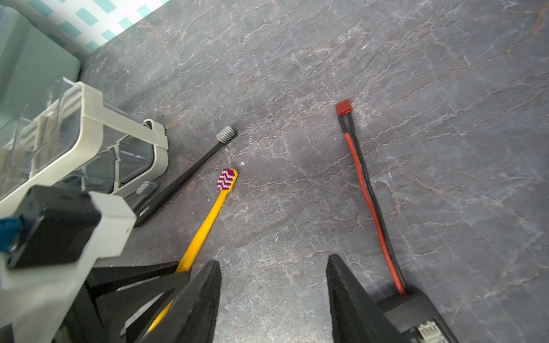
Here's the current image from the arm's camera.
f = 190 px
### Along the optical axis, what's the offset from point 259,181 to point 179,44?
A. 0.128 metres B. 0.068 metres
A

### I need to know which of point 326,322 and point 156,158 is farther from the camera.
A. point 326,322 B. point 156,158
B

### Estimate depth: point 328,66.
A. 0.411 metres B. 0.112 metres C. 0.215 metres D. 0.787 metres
C

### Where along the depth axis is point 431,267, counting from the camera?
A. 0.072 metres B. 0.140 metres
B

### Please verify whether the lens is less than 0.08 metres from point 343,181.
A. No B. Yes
A

